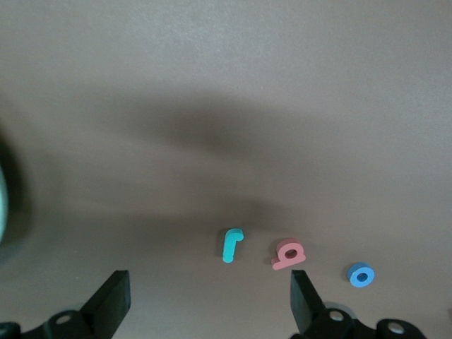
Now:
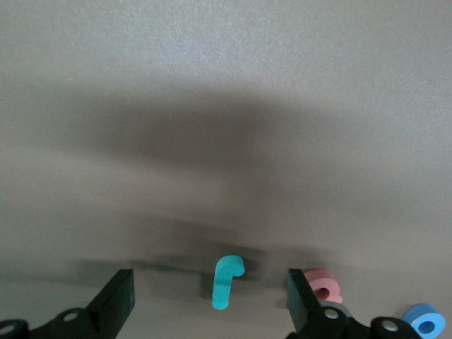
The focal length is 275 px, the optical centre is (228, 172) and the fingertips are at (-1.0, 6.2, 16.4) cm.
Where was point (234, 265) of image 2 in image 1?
[237, 234]
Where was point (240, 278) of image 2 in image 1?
[240, 242]
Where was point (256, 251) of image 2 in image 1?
[251, 223]
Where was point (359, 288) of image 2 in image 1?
[317, 251]
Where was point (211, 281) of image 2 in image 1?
[222, 244]
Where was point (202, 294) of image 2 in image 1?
[216, 254]
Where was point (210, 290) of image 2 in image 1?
[221, 250]
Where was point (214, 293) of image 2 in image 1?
[224, 252]
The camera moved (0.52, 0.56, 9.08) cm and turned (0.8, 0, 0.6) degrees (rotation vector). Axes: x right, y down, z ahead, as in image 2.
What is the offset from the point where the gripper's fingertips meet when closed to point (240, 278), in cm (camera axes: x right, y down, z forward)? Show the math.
Match in image 1: (240, 242)
Lens distortion: small
Corrected for the turn = (240, 242) rotated by (-0.8, 0, -0.6) degrees = (241, 246)
Parallax in y = 246 - 278 = -32 px
Pixels from centre = 246 - 172 = 74 px
Depth = (focal length × move down - pixels from centre × move ahead) / parallax = (275 × 0.56 - 74 × 9.08) / (-32) = (154 - 671.92) / (-32) = -517.92 / (-32) = 16.2 cm
Right of the camera = (x - centre x) × depth / focal length = (240 - 228) × 16.2 / 275 = 0.7 cm
Down from the camera = (y - centre y) × depth / focal length = (278 - 172) × 16.2 / 275 = 6.2 cm
From the fingertips = (right, down, depth) - fingertips = (0.7, 6.2, 16.2) - (-1.0, 6.2, 16.4) = (1.7, 0.0, -0.2) cm
If I closed now, would that point be between the fingertips? yes
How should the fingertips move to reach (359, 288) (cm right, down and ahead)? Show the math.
Match in image 1: (317, 251)
Lens distortion: small
Corrected for the turn = (317, 251) rotated by (-0.8, 0, -0.6) degrees = (318, 254)
Parallax in x = 318 - 359 = -41 px
Pixels from centre = 318 - 228 = 90 px
Depth = (focal length × move right - pixels from centre × move ahead) / parallax = (275 × 0.52 - 90 × 9.08) / (-41) = (143 - 817.2) / (-41) = -674.2 / (-41) = 16.4 cm
Right of the camera = (x - centre x) × depth / focal length = (359 - 228) × 16.4 / 275 = 7.8 cm
Down from the camera = (y - centre y) × depth / focal length = (288 - 172) × 16.4 / 275 = 6.9 cm
From the fingertips = (right, down, depth) - fingertips = (7.8, 6.9, 16.4) - (-1.0, 6.2, 16.4) = (8.8, 0.7, 0.0) cm
If I closed now, would that point be between the fingertips? no
